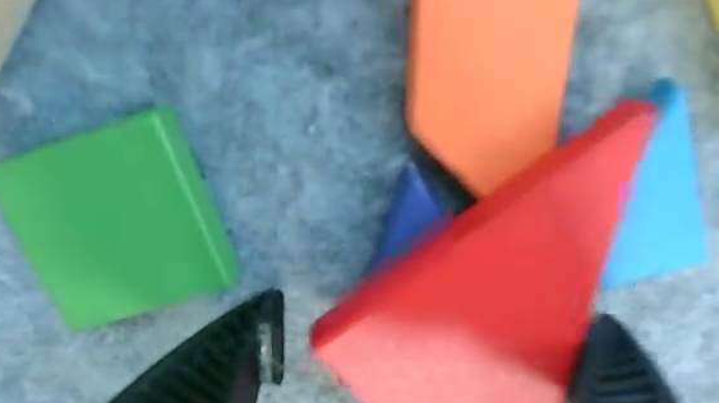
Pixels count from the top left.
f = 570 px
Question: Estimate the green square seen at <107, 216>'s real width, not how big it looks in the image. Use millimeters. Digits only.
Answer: 36

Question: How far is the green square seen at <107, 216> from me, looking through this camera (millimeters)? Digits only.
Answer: 103

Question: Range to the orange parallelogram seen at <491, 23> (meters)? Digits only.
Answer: 0.090

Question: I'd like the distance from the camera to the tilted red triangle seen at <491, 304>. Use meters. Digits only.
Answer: 0.100

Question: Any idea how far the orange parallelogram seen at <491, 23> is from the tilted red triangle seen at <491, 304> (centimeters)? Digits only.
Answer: 4.7

